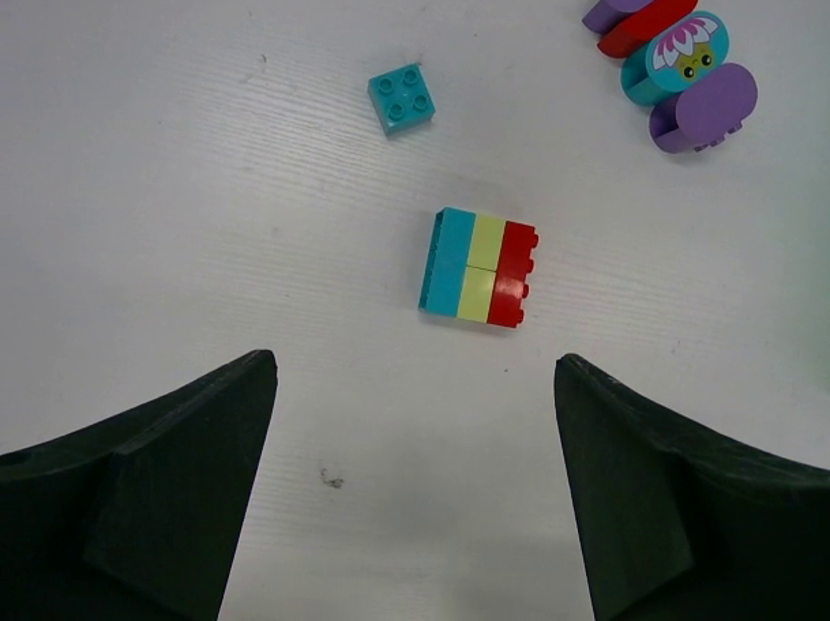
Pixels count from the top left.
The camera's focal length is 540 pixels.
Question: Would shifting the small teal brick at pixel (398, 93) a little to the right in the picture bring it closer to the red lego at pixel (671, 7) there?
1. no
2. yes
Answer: 2.

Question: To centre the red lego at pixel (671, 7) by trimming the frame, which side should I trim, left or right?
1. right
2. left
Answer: 2.

